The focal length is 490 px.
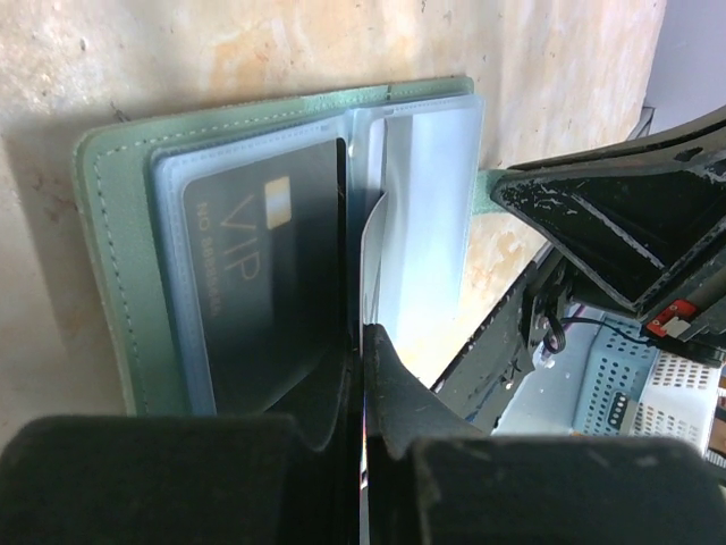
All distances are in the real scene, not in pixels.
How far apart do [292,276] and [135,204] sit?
0.153 feet

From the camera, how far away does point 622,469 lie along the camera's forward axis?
0.03 metres

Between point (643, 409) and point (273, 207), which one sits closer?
point (273, 207)

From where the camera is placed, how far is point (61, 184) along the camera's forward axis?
0.282 feet

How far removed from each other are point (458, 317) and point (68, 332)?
204 millimetres

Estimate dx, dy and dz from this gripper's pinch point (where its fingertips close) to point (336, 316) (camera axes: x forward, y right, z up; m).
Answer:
(0.002, -0.008, 0.006)

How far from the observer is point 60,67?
80mm

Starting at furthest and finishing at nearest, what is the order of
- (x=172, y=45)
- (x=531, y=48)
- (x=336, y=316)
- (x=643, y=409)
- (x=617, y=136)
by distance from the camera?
(x=643, y=409)
(x=617, y=136)
(x=531, y=48)
(x=336, y=316)
(x=172, y=45)

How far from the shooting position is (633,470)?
1.24 inches

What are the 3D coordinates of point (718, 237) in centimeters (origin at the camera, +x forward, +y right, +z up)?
(17.3, 12.6, 1.2)

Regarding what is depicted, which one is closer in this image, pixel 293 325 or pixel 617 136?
pixel 293 325

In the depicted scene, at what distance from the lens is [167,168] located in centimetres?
9.3

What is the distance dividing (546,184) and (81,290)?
18.3 centimetres

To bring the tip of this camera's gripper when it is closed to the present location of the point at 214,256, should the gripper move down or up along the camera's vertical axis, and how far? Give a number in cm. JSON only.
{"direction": "up", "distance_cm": 2.3}

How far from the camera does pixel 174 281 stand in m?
0.10

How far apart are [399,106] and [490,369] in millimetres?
229

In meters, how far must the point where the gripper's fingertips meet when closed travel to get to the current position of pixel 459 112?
0.09

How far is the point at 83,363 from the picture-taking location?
99 millimetres

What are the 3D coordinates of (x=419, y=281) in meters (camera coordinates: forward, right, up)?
(0.190, 0.022, -0.003)

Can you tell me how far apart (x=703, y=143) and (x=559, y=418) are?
0.58 meters

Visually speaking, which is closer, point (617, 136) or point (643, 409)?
point (617, 136)

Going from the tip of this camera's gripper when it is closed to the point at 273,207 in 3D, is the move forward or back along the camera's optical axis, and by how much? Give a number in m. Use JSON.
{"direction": "back", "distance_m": 0.031}

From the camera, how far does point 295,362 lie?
14.0cm

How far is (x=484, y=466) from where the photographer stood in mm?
32

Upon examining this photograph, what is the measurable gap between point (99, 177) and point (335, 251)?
70mm

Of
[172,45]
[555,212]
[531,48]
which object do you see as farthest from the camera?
[531,48]

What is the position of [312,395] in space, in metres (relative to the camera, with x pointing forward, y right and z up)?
(0.090, -0.009, -0.023)
